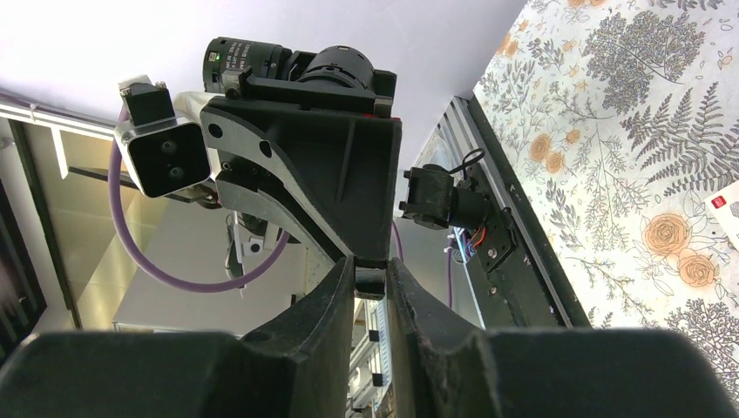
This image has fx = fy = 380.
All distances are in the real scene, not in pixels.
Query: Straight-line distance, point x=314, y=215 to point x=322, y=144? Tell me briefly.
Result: I get 42 millimeters.
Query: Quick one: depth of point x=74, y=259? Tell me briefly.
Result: It's about 2981 millimeters away.
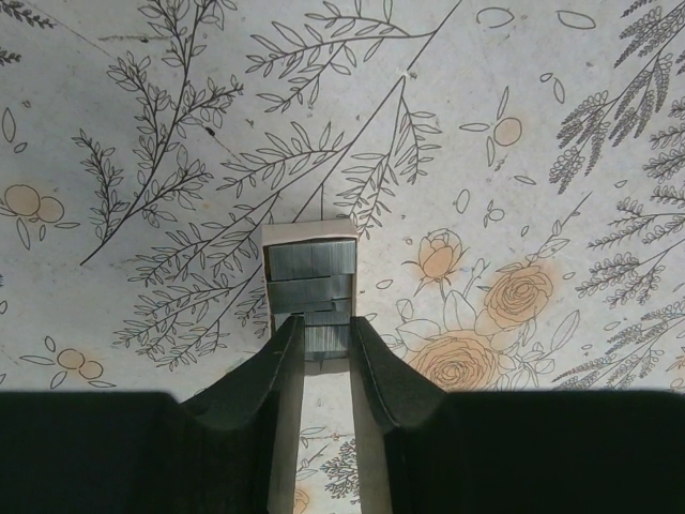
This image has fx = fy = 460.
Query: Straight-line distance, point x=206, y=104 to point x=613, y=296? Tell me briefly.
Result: I get 168 millimeters.
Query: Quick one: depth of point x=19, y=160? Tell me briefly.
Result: It's about 130 millimeters away.
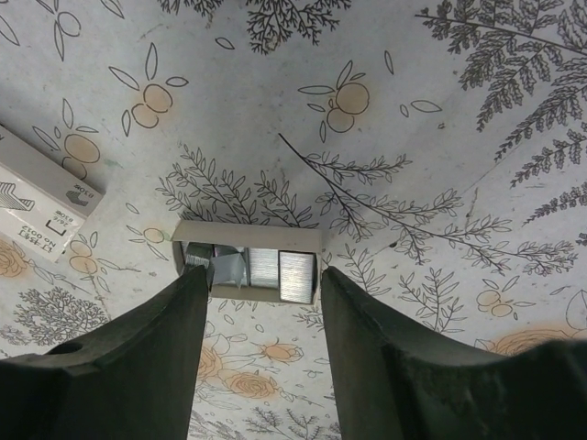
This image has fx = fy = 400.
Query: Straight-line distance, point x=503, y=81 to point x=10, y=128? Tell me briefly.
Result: I get 160 millimeters.
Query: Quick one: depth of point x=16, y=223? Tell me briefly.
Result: It's about 137 millimeters away.
